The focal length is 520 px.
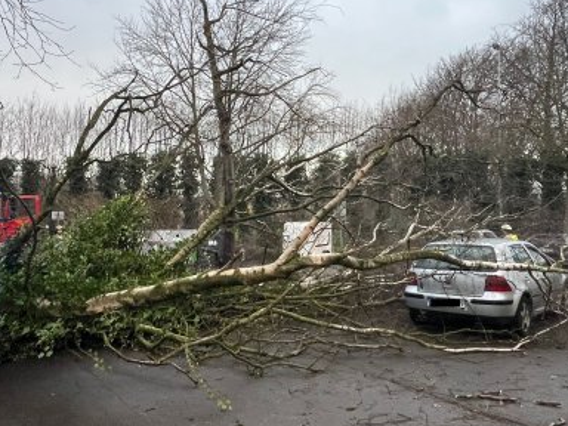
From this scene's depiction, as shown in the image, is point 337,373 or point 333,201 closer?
point 333,201

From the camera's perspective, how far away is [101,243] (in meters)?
6.11

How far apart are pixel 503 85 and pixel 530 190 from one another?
225cm

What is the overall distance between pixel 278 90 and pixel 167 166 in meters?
1.51

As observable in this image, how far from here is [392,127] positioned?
5.75 metres

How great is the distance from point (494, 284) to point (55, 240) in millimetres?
5251

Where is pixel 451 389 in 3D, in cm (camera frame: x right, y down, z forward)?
(161, 170, 526)

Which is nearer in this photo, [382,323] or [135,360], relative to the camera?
[135,360]

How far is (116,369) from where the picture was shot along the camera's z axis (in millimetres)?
5092

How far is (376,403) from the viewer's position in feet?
15.6

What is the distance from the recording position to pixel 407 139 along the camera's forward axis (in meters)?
5.86

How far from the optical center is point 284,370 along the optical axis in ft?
18.5

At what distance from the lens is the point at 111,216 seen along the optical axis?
6362mm

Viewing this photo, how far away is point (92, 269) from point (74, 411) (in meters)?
1.89

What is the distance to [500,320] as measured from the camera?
22.8 feet

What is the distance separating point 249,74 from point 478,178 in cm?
397

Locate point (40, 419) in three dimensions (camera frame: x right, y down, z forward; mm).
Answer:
(-1844, 1561, 3855)

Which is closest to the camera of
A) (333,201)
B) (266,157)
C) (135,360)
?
(333,201)

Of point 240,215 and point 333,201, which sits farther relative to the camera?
point 240,215

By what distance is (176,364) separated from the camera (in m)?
4.90

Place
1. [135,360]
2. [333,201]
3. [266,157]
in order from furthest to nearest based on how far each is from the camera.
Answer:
[266,157] → [135,360] → [333,201]

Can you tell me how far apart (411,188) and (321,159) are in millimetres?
1110

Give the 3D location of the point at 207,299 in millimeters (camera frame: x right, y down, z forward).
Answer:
(-782, 878, 5287)
